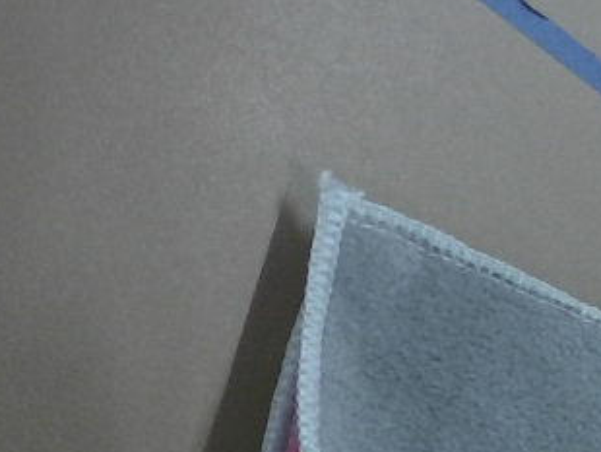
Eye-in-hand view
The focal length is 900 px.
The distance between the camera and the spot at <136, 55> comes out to 19.2 centimeters.
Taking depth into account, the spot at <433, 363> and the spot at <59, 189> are 9.4 centimeters apart.
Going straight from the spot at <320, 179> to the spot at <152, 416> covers 6.8 centimeters.
